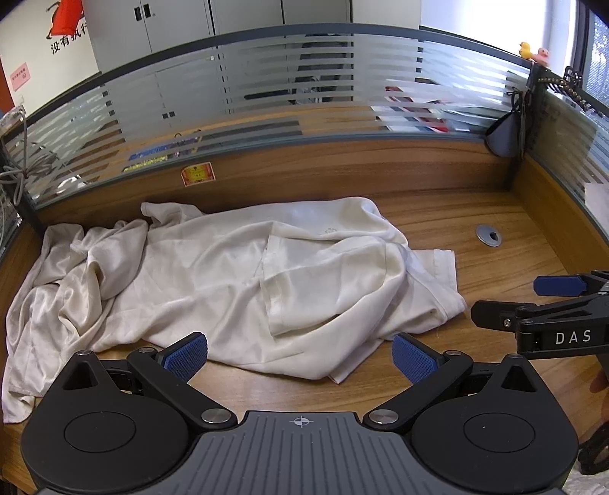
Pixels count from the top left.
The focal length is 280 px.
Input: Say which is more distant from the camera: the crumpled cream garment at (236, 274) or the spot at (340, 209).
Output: The spot at (340, 209) is more distant.
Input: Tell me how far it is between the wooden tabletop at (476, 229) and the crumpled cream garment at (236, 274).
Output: Around 18.7 inches, point to point.
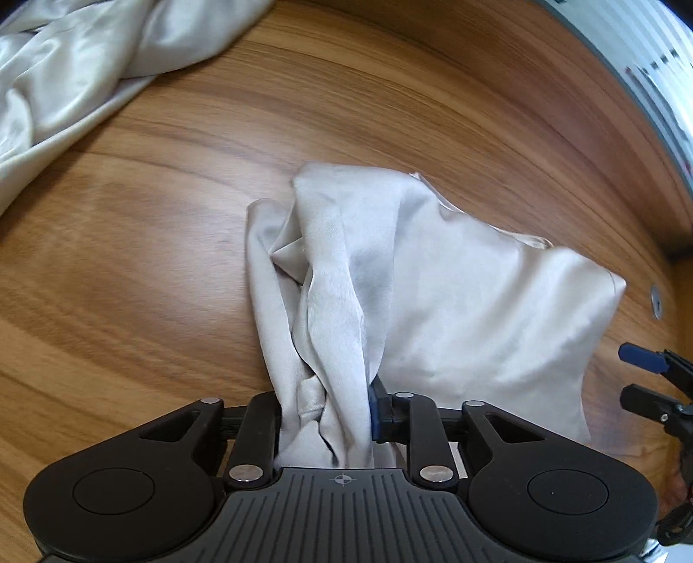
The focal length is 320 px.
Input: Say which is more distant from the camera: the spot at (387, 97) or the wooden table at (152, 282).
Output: The spot at (387, 97) is more distant.
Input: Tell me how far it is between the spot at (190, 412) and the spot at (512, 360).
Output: Around 6.4 inches, point to point.
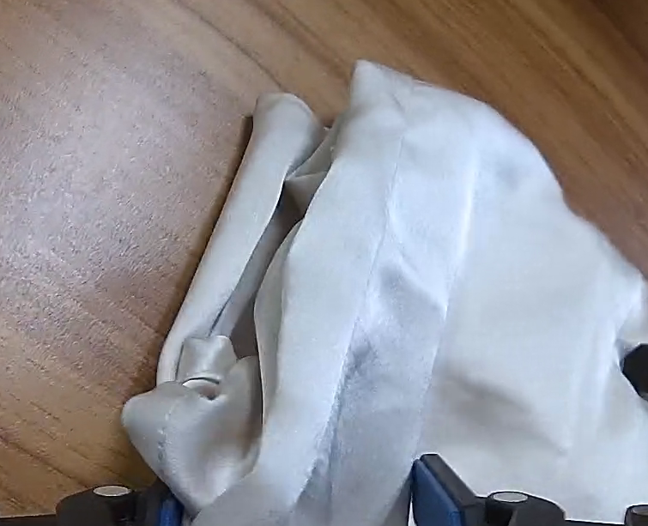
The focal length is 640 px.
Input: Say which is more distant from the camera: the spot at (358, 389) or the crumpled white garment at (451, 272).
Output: The crumpled white garment at (451, 272) is more distant.
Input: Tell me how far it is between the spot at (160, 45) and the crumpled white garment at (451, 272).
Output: Around 4.9 inches, point to point.
